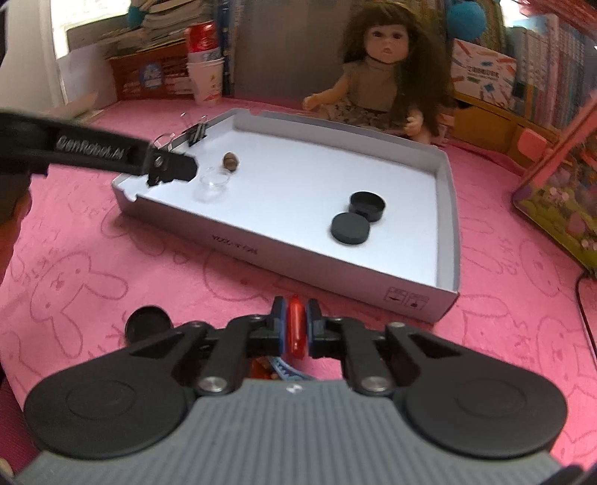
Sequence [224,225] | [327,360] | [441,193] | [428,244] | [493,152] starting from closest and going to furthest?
[327,360] < [224,225] < [428,244] < [441,193] < [493,152]

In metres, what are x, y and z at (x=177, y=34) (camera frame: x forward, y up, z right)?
(0.441, 0.438, -0.252)

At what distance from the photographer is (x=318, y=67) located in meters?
0.438

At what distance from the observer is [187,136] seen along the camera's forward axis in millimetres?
305

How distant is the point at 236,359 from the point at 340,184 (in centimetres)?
24.3

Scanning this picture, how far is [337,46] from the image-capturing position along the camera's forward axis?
1.325ft

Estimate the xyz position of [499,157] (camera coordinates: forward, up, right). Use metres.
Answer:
(0.367, 0.138, 0.350)

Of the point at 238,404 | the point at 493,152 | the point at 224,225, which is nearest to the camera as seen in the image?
the point at 238,404

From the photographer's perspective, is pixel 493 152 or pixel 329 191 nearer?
pixel 329 191

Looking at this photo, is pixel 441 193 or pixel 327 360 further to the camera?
pixel 441 193

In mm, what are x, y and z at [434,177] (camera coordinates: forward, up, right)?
(304, 74, 170)

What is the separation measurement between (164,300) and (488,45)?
0.593m

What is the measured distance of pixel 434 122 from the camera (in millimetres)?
347

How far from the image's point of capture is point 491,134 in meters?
0.365

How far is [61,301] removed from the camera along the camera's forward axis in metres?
0.164

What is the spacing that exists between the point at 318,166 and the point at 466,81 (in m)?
0.317

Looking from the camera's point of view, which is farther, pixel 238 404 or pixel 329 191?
pixel 329 191

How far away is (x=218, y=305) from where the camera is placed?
6.96 inches

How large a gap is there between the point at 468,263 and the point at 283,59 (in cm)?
47.2

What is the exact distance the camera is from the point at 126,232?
22.3 cm

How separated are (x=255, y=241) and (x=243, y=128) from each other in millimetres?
263

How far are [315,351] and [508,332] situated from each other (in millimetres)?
170

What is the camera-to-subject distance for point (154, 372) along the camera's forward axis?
0.055 metres
